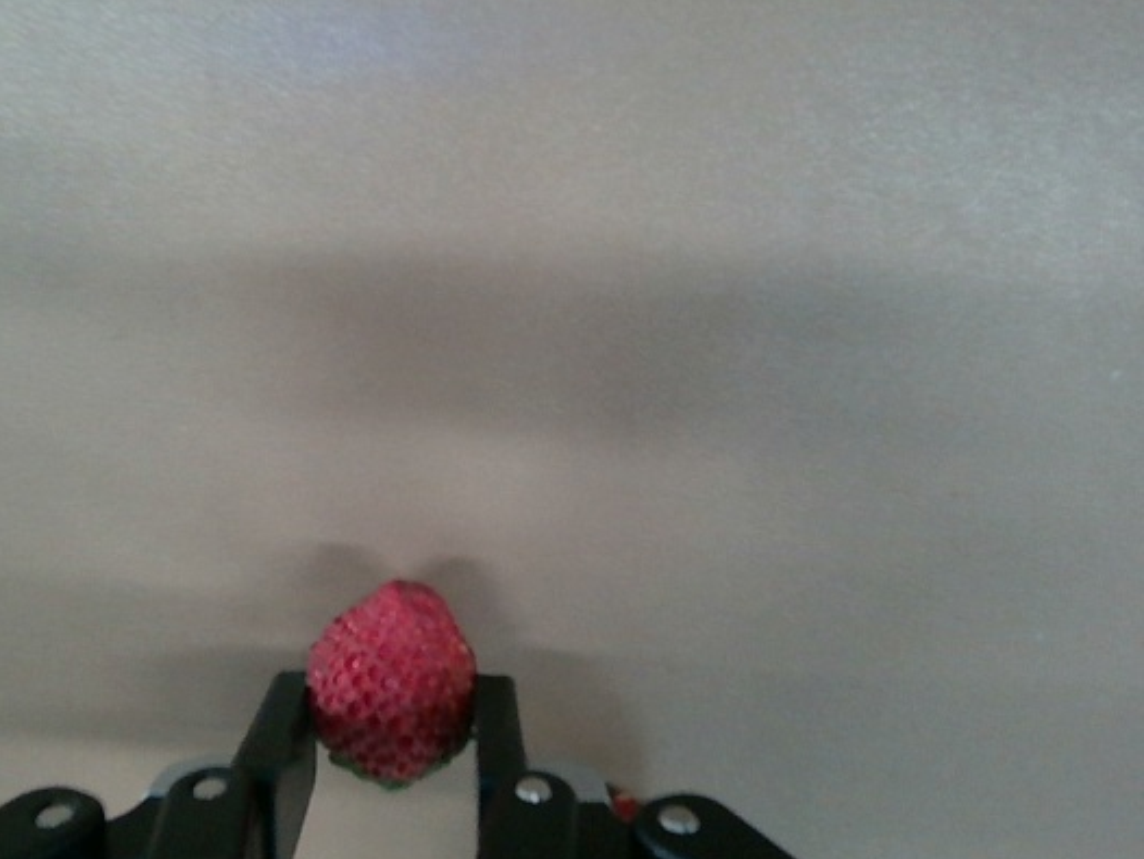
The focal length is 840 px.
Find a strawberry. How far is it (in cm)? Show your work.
Pixel: (392, 666)
Endpoints: (348, 609), (436, 766)
Span in pixels = sqrt((436 - 348)^2 + (766 - 609)^2) = 180 px
Physical span ≈ 3.1 cm
Distance = focal length * physical span / span in pixels = 840 * 3.1 / 180 = 14.5 cm
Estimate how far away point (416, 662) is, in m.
0.144
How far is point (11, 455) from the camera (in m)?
0.154
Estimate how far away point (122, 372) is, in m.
0.151
